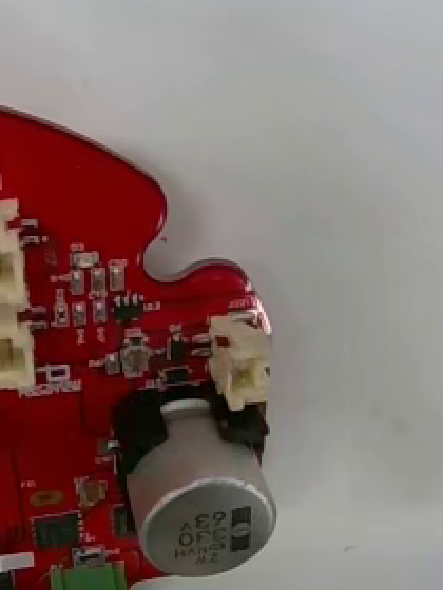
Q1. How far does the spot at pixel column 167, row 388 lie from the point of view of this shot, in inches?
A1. 3.9 in

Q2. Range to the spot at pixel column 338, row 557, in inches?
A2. 5.1 in

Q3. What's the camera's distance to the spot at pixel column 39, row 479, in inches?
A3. 4.1 in

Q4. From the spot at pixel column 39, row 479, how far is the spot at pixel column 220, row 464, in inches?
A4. 1.0 in

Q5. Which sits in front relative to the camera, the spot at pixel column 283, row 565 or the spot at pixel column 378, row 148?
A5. The spot at pixel column 378, row 148

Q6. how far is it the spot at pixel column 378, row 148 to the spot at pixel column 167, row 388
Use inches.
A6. 1.6 in

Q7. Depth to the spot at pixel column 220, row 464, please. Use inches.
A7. 3.6 in

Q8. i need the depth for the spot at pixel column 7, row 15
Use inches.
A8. 3.5 in

